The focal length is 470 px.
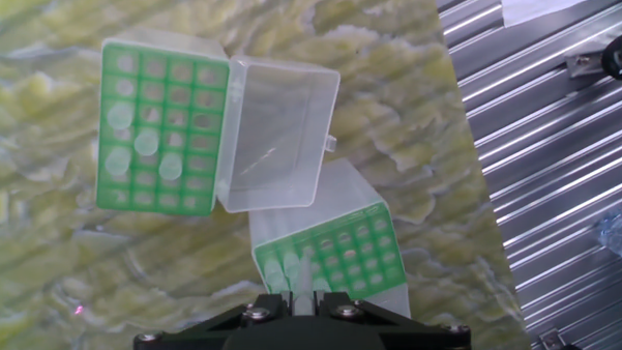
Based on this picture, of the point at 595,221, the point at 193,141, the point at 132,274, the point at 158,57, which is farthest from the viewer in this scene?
the point at 595,221

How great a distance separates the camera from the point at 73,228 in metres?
0.489

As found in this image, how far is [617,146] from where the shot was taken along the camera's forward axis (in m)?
0.593

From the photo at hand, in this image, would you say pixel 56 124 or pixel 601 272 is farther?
pixel 601 272

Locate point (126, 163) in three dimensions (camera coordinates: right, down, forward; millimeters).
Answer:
(-132, -9, 337)

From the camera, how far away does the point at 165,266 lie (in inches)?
20.74

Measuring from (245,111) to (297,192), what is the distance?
102 mm

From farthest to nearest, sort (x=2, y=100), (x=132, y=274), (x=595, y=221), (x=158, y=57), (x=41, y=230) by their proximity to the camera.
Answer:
1. (x=595, y=221)
2. (x=132, y=274)
3. (x=41, y=230)
4. (x=2, y=100)
5. (x=158, y=57)

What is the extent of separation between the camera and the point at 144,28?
1.402ft

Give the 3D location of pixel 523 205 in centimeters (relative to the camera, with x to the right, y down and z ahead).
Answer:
(27.1, 3.9, 59.9)

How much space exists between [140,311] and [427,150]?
14.91 inches

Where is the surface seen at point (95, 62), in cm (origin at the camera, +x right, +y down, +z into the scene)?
(-19.7, -10.3, 43.0)

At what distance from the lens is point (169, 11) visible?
42.6 centimetres

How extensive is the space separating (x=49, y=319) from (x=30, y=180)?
16.8 cm

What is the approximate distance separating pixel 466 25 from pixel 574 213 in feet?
1.013

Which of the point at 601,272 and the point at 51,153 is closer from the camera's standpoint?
the point at 51,153

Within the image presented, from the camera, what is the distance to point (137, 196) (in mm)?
350

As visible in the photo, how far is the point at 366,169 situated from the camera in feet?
1.739

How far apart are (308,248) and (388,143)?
0.182 meters

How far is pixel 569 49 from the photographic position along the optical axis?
0.526 m

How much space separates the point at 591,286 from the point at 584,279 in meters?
0.021

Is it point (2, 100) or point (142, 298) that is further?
point (142, 298)

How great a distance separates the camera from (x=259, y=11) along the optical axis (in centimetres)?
44.1
